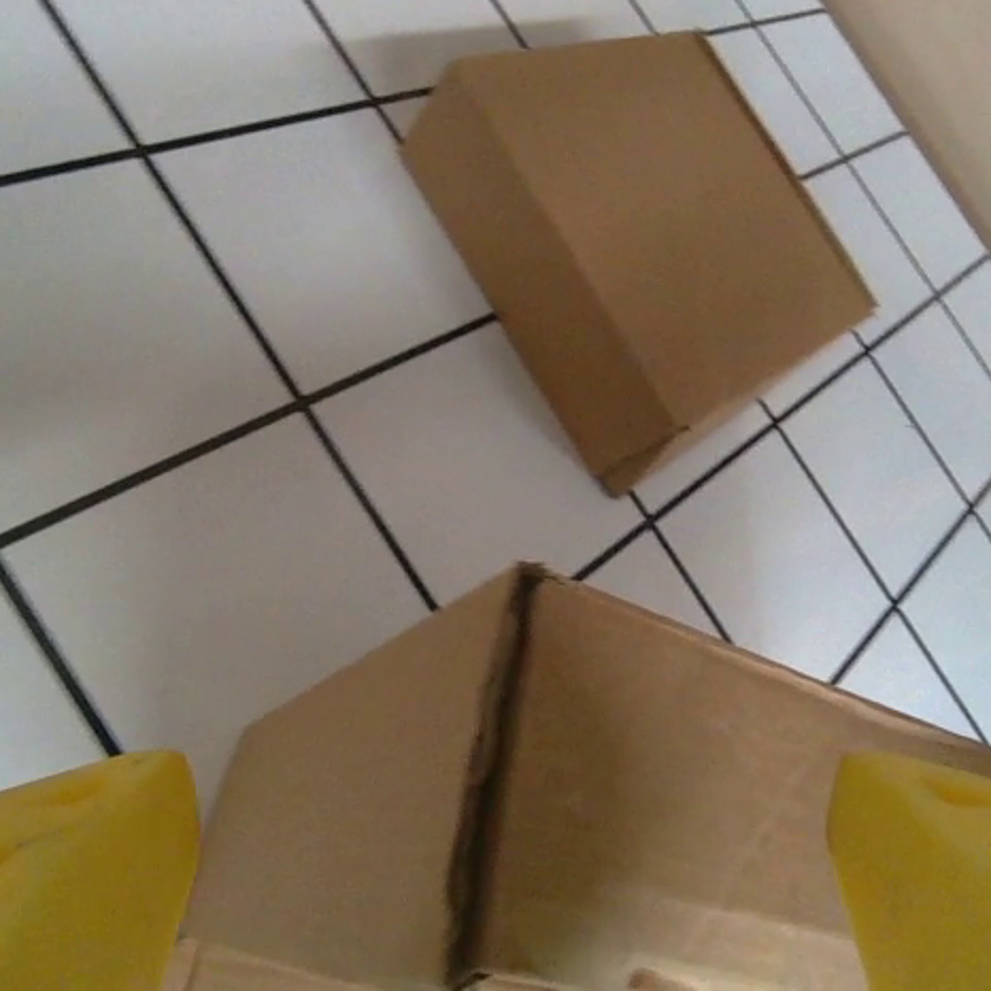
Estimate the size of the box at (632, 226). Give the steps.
True size ≈ 15.2 cm
Edges: (521, 51), (742, 400)
Size in the image = √((742 − 521)² + (400 − 51)²) = 413 px
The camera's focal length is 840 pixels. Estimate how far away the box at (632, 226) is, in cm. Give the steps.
Depth = focal length × true size ÷ size in the image = 840 × 15.2 ÷ 413 = 30.9 cm
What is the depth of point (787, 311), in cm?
33.3
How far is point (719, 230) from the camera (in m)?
0.33
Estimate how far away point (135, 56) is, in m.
0.29
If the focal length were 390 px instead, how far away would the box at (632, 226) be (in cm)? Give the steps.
Depth = focal length × true size ÷ size in the image = 390 × 15.2 ÷ 413 = 14.4 cm
